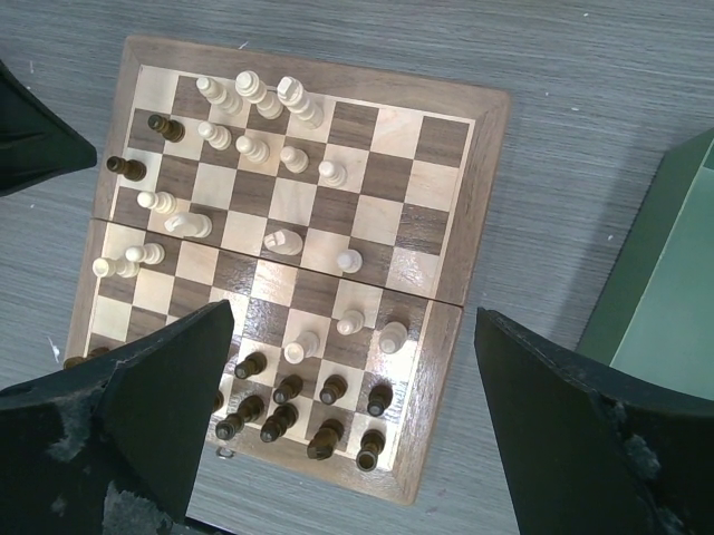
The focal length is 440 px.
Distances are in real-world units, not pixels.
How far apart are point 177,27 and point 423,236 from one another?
261mm

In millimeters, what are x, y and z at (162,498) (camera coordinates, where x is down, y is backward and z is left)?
(54, -101, 46)

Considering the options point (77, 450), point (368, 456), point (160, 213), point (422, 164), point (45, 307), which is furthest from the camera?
point (45, 307)

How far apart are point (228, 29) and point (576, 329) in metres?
0.34

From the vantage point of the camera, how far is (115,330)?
0.33 metres

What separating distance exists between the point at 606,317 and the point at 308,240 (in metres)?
0.20

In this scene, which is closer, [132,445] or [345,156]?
[132,445]

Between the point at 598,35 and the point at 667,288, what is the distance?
0.577 ft

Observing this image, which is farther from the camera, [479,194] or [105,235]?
[105,235]

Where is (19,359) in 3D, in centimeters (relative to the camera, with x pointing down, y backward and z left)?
(8.1, -37.7, 29.6)

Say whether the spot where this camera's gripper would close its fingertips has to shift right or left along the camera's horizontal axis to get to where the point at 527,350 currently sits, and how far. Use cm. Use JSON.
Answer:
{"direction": "right", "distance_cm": 4.3}

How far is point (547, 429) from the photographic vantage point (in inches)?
3.70

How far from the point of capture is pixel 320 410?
0.998 feet

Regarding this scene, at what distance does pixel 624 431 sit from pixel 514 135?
27.2 cm

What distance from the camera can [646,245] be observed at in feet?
0.84

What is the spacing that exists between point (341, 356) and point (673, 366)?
21.9 cm

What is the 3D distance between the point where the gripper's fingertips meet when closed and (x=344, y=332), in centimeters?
12.5

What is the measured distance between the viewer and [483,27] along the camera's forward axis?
305mm

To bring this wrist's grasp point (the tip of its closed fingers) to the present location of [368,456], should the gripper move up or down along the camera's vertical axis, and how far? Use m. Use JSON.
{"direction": "down", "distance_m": 0.099}

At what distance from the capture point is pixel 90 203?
36.2 centimetres

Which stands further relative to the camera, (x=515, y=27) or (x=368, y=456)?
(x=515, y=27)

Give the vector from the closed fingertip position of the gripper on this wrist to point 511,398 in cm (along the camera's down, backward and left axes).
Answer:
(1.7, 3.4, -4.3)

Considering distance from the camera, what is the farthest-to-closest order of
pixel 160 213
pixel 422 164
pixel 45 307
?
pixel 45 307 → pixel 160 213 → pixel 422 164

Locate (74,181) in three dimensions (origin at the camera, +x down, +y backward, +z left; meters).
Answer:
(-0.072, -0.365, 0.240)

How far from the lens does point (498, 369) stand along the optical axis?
12.5cm

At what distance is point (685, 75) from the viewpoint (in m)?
0.28

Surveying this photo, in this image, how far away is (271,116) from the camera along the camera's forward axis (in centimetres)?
30.2
